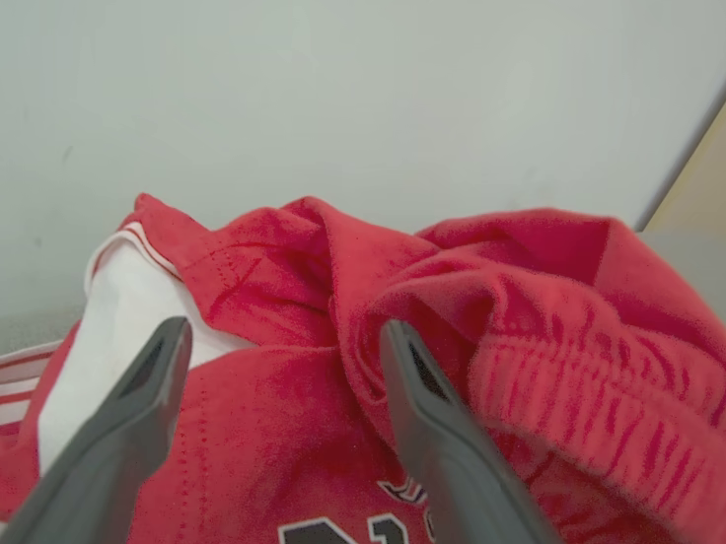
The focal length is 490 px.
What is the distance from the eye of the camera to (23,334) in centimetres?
23.1

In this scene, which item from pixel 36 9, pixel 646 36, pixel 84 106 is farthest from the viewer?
pixel 646 36

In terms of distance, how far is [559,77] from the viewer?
2.341 ft

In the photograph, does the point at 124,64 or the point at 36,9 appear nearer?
the point at 36,9

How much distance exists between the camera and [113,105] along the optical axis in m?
0.408

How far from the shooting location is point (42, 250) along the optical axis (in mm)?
436

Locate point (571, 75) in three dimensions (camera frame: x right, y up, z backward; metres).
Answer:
(0.285, 0.272, -0.724)

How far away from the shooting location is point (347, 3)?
485 mm

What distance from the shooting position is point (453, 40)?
58.1cm

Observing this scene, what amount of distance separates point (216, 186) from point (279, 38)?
15.9 cm

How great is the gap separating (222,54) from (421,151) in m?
0.293

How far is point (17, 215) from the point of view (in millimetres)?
405

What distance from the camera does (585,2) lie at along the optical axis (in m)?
0.657

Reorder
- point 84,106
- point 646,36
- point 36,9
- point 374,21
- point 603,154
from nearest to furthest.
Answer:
point 36,9 < point 84,106 < point 374,21 < point 646,36 < point 603,154

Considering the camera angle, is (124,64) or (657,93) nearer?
(124,64)

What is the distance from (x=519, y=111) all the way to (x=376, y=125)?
0.236 metres

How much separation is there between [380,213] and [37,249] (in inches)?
16.45

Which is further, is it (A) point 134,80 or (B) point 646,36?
(B) point 646,36

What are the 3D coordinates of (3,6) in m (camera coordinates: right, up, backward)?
(-0.268, 0.202, -0.327)

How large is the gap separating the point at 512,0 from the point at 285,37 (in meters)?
0.288

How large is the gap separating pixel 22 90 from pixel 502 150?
0.606m

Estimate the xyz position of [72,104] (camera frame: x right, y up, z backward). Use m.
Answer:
(-0.251, 0.146, -0.389)

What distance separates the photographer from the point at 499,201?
797 millimetres
